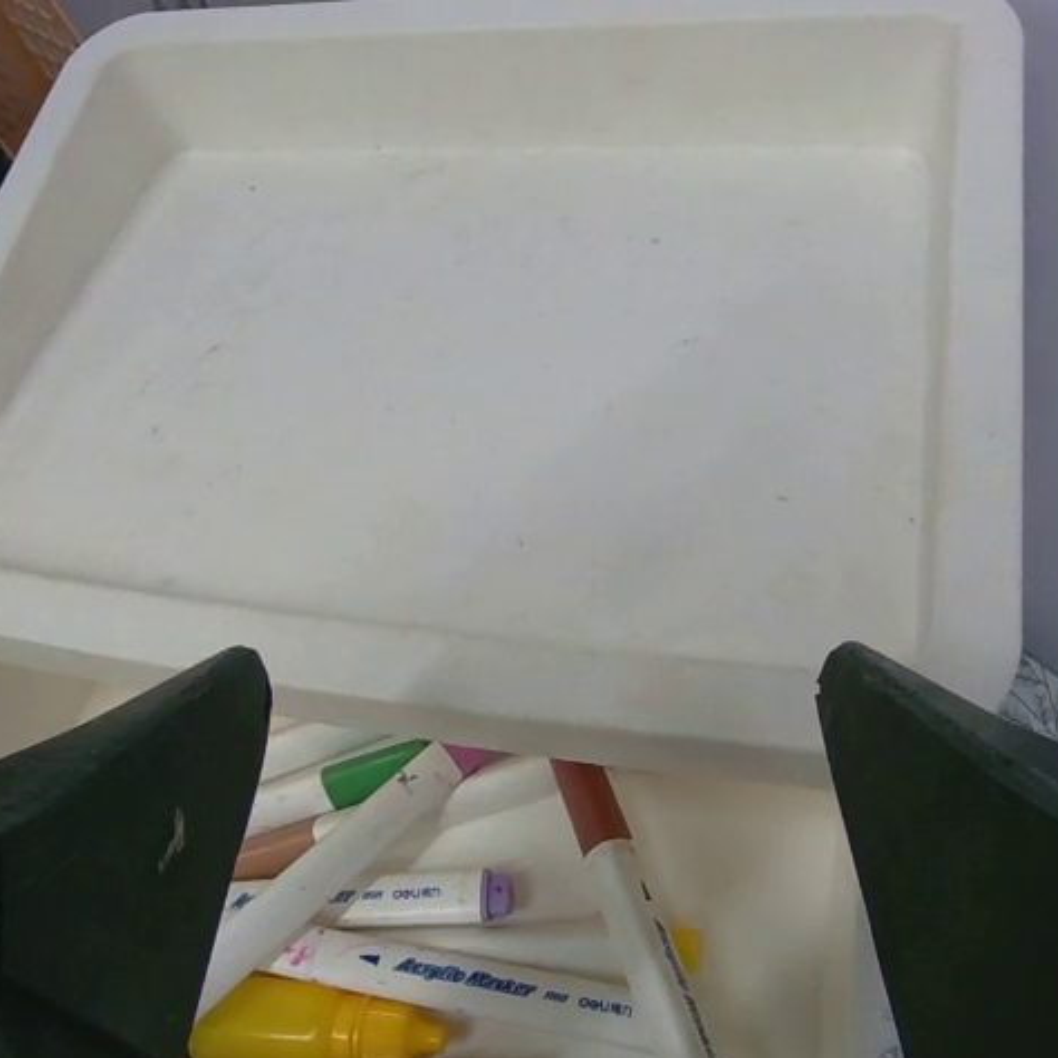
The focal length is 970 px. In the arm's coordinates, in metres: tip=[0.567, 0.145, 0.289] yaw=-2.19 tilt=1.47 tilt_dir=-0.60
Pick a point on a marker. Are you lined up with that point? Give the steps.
Marker: at (632, 916)
Going straight down, the gripper lands at: (579, 770)
Error right in the image ≈ 0.005 m
Error up in the image ≈ -0.015 m
Image right, in the arm's axes = (cos(yaw), sin(yaw)) = (cos(-2.19), sin(-2.19)) = (-0.580, -0.814)
Image up, in the arm's axes = (-sin(yaw), cos(yaw)) = (0.814, -0.580)
Move = error right * image right + error up * image up = 0.005 * (-0.580, -0.814) + (-0.015) * (0.814, -0.580) = (-0.015, 0.005) m
New position = tip + move = (0.567, 0.145) + (-0.015, 0.005) = (0.552, 0.150) m
Distance to move = sqrt((-0.015)^2 + 0.005^2) = 0.016 m
Lined up (within 0.02 m)? 0.016 < 0.02, so yes
